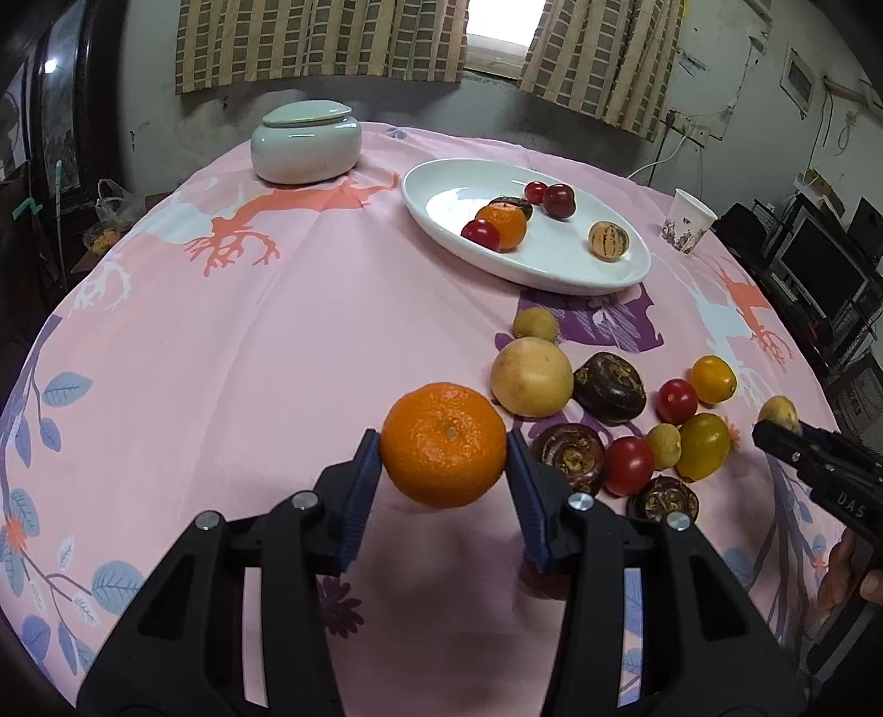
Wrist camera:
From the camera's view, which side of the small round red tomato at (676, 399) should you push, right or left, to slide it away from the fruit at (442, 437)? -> left
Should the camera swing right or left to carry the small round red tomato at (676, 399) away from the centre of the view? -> left
